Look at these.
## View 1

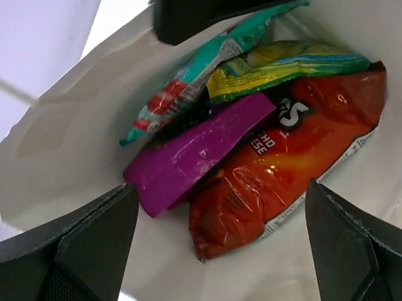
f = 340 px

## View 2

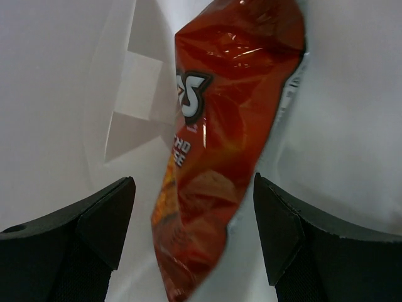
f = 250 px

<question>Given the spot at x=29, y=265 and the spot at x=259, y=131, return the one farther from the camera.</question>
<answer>the spot at x=259, y=131</answer>
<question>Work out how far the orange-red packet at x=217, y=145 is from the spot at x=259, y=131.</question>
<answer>0.024 meters</answer>
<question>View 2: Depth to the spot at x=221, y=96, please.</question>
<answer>0.123 meters</answer>
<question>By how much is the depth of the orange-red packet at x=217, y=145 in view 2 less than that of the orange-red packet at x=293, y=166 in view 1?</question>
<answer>0.137 meters</answer>
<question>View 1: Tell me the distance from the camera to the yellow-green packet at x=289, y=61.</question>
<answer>0.249 meters</answer>
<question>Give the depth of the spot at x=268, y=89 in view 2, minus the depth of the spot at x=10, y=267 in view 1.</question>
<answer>0.055 meters</answer>
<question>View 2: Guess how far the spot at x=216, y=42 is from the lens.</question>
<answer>0.125 meters</answer>
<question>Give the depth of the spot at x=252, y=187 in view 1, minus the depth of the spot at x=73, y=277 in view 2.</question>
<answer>0.178 meters</answer>
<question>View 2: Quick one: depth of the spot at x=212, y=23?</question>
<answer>0.126 meters</answer>
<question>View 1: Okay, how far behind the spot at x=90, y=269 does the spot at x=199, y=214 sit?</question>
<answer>0.184 meters</answer>
